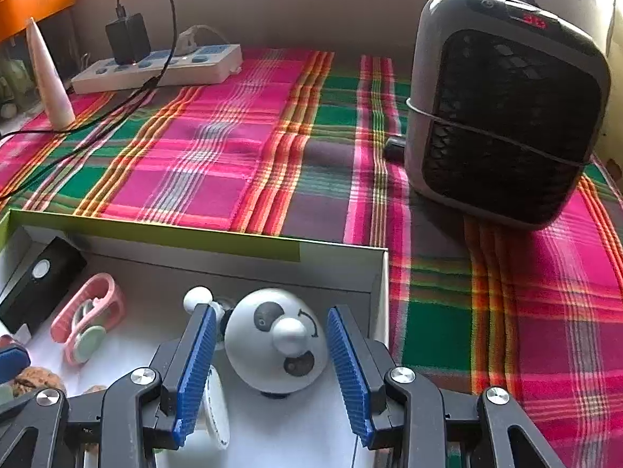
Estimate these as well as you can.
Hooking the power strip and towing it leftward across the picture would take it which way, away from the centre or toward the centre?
Away from the centre.
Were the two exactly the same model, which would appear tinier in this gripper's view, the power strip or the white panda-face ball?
The power strip.
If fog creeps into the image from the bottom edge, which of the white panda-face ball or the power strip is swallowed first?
The white panda-face ball.
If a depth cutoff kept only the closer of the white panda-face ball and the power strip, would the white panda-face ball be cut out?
No.
